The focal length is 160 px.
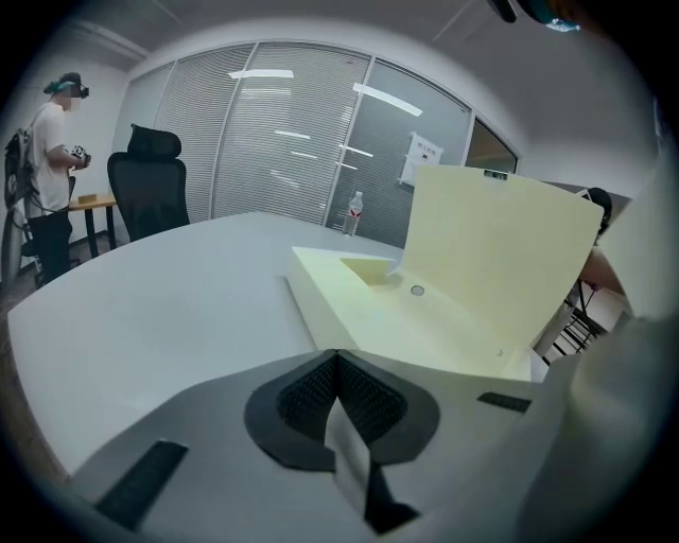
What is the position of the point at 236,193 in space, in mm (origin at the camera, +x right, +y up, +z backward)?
(-875, 675, -1156)

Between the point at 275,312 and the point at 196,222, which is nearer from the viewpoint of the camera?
the point at 275,312

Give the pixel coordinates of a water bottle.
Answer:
(355, 211)

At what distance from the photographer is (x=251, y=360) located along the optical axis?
0.123 meters

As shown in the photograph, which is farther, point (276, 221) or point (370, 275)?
point (276, 221)

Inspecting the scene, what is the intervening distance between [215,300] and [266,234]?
342 millimetres

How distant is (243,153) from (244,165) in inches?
4.42

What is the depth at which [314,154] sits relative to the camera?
3.568 ft

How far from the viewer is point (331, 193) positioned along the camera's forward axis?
47.86 inches

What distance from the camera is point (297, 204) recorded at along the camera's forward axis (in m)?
1.241

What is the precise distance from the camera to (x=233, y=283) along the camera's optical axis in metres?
0.212

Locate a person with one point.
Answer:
(48,159)

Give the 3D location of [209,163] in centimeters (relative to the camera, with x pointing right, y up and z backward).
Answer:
(-112.2, 94.6, -100.8)

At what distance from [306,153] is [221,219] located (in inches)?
37.46

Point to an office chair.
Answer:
[148,175]

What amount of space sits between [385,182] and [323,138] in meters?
0.623

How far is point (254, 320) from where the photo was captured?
0.543 ft

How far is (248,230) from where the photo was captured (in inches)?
17.95

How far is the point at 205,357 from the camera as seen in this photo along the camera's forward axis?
105 millimetres

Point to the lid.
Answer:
(499, 261)

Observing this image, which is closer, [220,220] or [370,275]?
[370,275]
